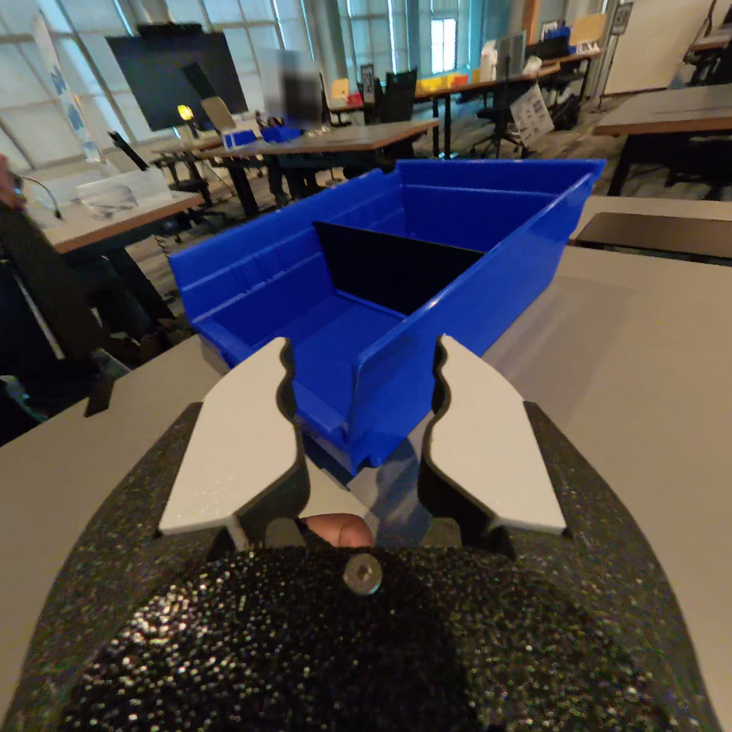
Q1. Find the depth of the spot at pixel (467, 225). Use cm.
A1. That's 33.7 centimetres.

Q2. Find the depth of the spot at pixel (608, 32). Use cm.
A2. That's 439.9 centimetres.

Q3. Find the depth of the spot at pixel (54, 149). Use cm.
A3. That's 431.0 centimetres.

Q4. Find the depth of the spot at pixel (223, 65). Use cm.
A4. That's 465.6 centimetres.

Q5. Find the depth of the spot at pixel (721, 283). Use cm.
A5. That's 26.9 centimetres.

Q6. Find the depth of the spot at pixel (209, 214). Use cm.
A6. That's 364.7 centimetres.

